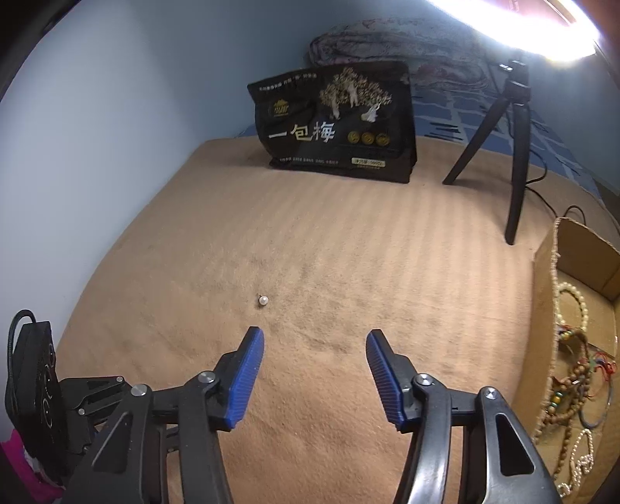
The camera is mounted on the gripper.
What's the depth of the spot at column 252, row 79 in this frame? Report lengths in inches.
22.6 inches.
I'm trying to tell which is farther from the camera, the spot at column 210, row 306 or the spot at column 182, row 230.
The spot at column 182, row 230.
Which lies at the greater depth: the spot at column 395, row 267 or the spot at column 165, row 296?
The spot at column 165, row 296.
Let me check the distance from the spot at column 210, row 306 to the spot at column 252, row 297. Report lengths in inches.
2.0 inches.
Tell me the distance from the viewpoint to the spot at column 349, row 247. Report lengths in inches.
9.5 inches.
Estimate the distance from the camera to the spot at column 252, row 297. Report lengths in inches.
9.1 inches.
